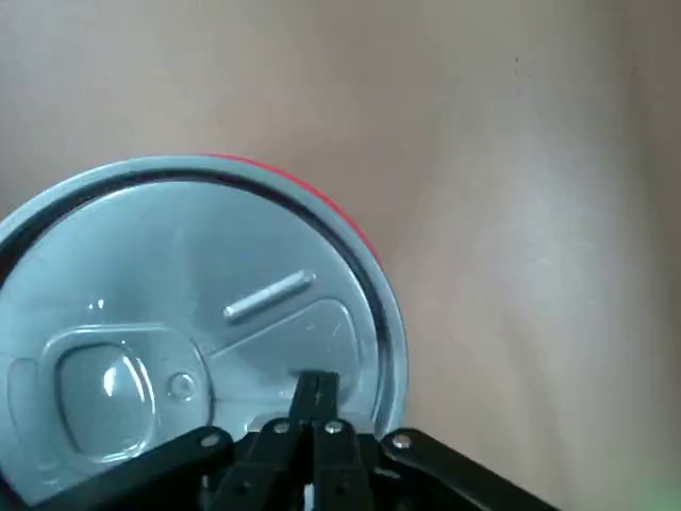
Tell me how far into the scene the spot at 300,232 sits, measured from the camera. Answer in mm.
157
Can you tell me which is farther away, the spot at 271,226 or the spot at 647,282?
spot at 647,282
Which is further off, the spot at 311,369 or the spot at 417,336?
spot at 417,336
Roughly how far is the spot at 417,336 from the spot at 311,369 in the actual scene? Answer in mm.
234
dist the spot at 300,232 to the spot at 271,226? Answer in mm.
11
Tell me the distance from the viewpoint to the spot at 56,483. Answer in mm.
151
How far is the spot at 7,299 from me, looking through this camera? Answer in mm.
149
